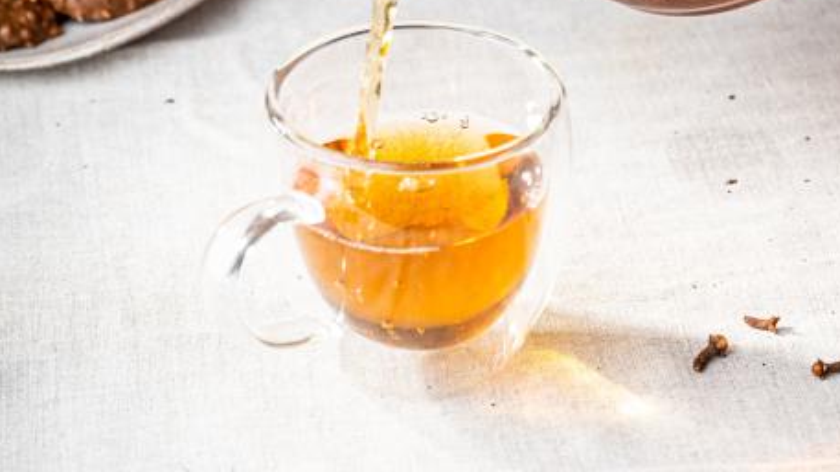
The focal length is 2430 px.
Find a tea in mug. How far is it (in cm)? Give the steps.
Position in the image: (425, 232)
Edge pixels: (322, 294), (539, 162)
Size in pixels = sqrt((539 - 322)^2 + (294 - 162)^2) = 254 px
True size: about 6.9 cm
Depth = focal length * true size / size in pixels = 2430 * 6.9 / 254 = 66.0 cm
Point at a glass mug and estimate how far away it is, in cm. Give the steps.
Position in the image: (407, 204)
Edge pixels: (271, 344), (543, 61)
Size in pixels = sqrt((543 - 271)^2 + (344 - 61)^2) = 393 px
True size: about 10.9 cm
Depth = focal length * true size / size in pixels = 2430 * 10.9 / 393 = 67.4 cm
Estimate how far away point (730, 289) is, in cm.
71.5
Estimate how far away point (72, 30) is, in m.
0.86
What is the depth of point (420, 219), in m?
0.65
